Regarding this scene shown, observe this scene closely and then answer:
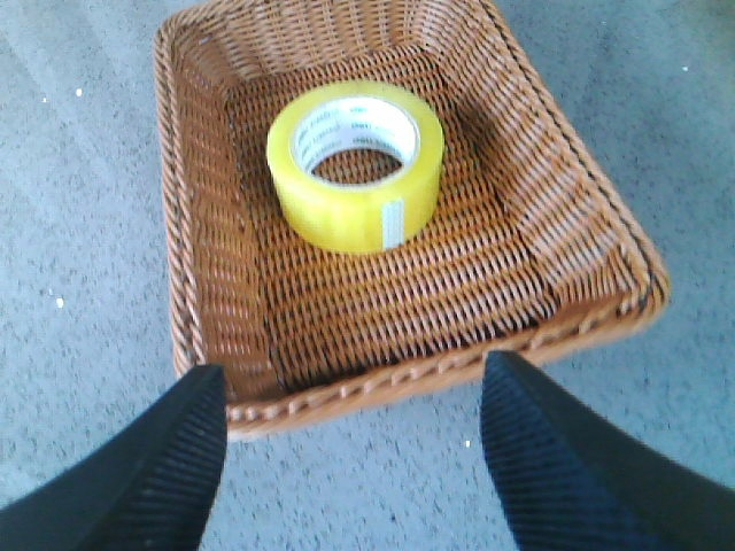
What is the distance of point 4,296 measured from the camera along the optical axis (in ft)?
1.25

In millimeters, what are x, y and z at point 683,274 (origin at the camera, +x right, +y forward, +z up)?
(195, 350, -16)

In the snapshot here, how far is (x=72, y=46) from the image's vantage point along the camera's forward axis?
0.53 m

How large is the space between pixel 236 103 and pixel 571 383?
319 mm

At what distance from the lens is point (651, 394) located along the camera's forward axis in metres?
0.31

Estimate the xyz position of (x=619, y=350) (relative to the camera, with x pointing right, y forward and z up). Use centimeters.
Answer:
(14.5, 32.7, -5.8)

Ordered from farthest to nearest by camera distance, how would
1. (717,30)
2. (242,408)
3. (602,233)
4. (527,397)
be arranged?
(717,30) > (602,233) > (242,408) > (527,397)

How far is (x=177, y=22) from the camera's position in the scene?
0.43 m

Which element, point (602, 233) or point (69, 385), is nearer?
point (602, 233)

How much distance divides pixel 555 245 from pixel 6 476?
33.9 cm

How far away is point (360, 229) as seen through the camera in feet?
1.11

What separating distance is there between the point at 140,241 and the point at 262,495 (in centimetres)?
19.6

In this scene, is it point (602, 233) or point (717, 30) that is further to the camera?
point (717, 30)

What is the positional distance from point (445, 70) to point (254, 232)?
7.84 inches

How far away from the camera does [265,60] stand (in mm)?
459

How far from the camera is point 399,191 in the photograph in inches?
12.86

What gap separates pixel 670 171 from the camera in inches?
15.55

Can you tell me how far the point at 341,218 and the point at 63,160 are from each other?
0.844 ft

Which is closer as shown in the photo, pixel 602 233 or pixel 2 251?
pixel 602 233

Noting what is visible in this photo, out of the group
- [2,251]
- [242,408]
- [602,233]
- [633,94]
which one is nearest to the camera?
[242,408]

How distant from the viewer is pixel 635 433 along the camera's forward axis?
0.30 metres

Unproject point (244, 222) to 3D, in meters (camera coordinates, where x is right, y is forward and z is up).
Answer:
(-0.083, 0.378, 0.019)

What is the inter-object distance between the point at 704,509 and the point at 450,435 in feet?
0.83
